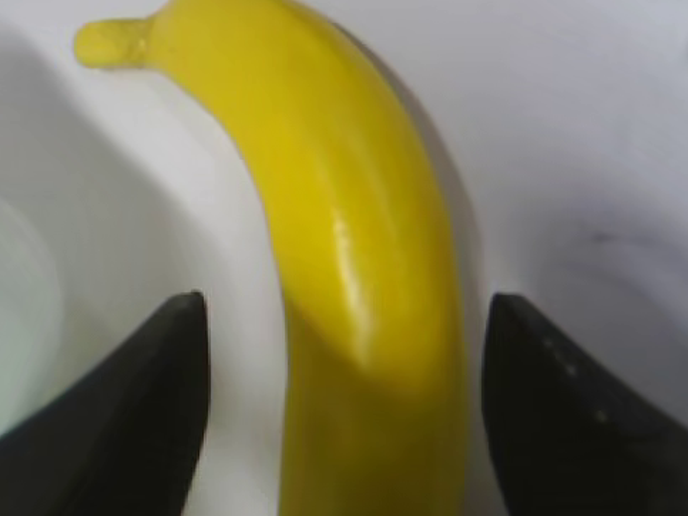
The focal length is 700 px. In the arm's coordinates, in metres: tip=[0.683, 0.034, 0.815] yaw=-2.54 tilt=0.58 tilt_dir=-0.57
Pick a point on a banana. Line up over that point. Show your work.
Banana: pixel (356, 238)
Where the gripper would land: (343, 362)
Offset right in the picture ≈ 0.003 m
Offset up in the picture ≈ 0.021 m
Picture right, in the arm's axes = (cos(yaw), sin(yaw)) = (cos(-2.54), sin(-2.54)) = (-0.824, -0.566)
Picture up, in the arm's axes = (-sin(yaw), cos(yaw)) = (0.566, -0.824)
Move = offset right × picture right + offset up × picture up = 0.003 × (-0.824, -0.566) + 0.021 × (0.566, -0.824) = (0.009, -0.019) m
Goal = tip + move = (0.683, 0.034) + (0.009, -0.019) = (0.692, 0.015) m
Length of the move = √(0.009² + (-0.019)²) = 0.021 m
Lined up to begin with (within 0.02 m)? 0.021 ≥ 0.02, so no
